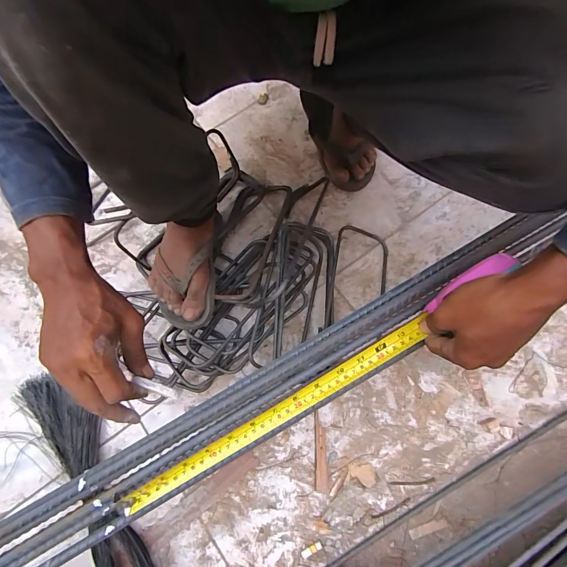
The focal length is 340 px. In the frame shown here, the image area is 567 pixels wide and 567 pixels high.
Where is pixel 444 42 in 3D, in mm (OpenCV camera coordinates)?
(133, -196, 308)

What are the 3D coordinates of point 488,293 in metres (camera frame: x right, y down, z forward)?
(0.159, 0.010, 0.264)

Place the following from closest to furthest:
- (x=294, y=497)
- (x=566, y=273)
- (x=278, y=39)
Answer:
(x=566, y=273)
(x=278, y=39)
(x=294, y=497)

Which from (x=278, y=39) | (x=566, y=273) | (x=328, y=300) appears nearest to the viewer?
(x=566, y=273)

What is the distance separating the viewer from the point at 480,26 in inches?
11.64

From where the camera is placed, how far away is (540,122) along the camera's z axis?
247mm

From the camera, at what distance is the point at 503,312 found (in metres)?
0.261

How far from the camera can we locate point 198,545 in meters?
0.453

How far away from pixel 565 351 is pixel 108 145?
71.7 cm

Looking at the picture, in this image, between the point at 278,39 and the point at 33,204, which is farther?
the point at 278,39

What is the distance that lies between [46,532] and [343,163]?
2.203 feet

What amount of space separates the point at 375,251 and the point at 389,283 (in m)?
0.067

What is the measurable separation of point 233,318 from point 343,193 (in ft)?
1.061

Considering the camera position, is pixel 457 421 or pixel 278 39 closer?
pixel 278 39

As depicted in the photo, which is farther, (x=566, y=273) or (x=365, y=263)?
(x=365, y=263)

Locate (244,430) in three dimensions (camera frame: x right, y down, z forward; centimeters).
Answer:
(-4.0, 15.0, 32.2)

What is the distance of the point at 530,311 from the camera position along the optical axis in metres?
0.257

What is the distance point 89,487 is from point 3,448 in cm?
32.9

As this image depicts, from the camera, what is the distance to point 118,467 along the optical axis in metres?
0.306

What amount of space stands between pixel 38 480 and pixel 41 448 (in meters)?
0.052

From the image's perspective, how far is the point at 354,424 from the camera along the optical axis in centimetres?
51.6

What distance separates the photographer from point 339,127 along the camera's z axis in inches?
24.50

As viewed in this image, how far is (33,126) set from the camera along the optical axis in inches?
11.96
